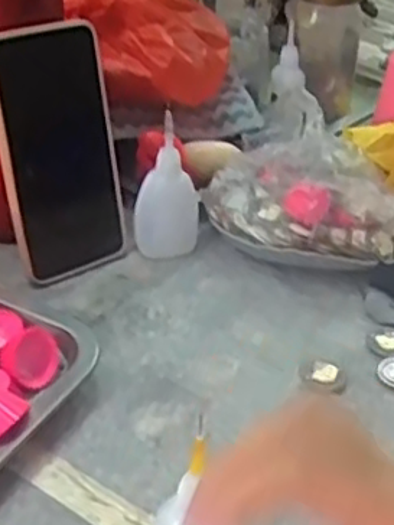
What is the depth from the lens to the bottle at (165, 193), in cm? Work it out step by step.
Edges: (168, 108), (164, 258)
Actual size parallel to the image plane ≈ 10.4 cm
Size in the image = √((168 − 164)² + (258 − 108)²) = 150 px
Focal length ≈ 840 px
Depth = focal length × actual size / size in the image = 840 × 10.4 / 150 = 58.2 cm
